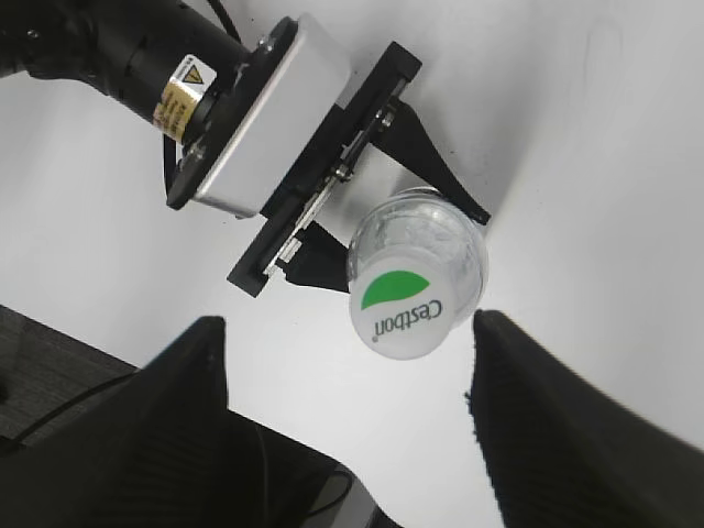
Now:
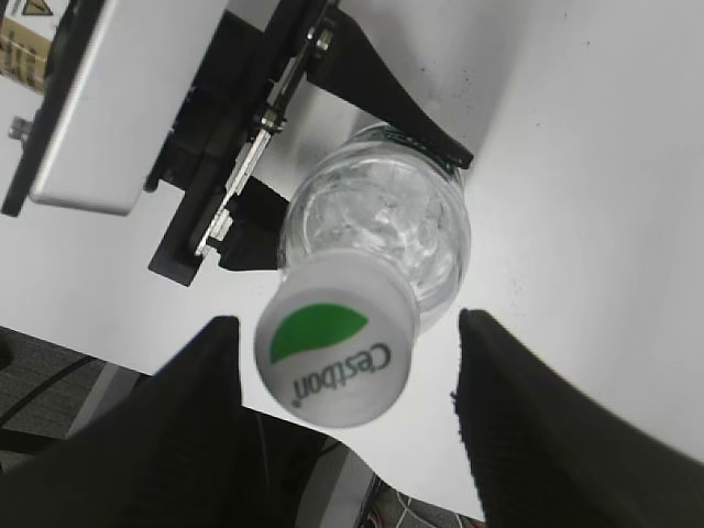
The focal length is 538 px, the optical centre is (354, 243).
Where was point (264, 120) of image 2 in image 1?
[338, 171]
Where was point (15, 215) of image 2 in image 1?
[177, 210]
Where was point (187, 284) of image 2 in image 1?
[254, 295]
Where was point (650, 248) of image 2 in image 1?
[631, 311]
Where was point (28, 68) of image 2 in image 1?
[176, 118]
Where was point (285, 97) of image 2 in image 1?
[354, 157]
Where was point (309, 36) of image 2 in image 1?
[377, 116]
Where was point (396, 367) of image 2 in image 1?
[444, 320]
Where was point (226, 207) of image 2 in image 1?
[294, 236]
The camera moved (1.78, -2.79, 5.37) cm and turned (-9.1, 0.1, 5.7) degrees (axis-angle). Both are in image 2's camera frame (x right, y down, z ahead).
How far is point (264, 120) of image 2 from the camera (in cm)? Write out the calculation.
Same point in image 1: (338, 171)
Lens distortion: small
Corrected for the turn = (338, 171) rotated by (9.1, -0.1, -5.7) degrees = (325, 84)
Parallax in x = 325 - 264 = 61 px
Pixels from centre = 325 - 354 = -29 px
Depth = (focal length * move right - pixels from centre * move ahead) / parallax = (538 * 1.78 - (-29) * 5.37) / 61 = (957.64 - (-155.73)) / 61 = 1113.37 / 61 = 18.3 cm
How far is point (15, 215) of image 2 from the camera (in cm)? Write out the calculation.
Same point in image 1: (177, 210)
Lens distortion: small
Corrected for the turn = (177, 210) rotated by (9.1, -0.1, -5.7) degrees = (166, 141)
Parallax in x = 166 - 15 = 151 px
Pixels from centre = 166 - 354 = -188 px
Depth = (focal length * move right - pixels from centre * move ahead) / parallax = (538 * 1.78 - (-188) * 5.37) / 151 = (957.64 - (-1009.56)) / 151 = 1967.2 / 151 = 13.0 cm
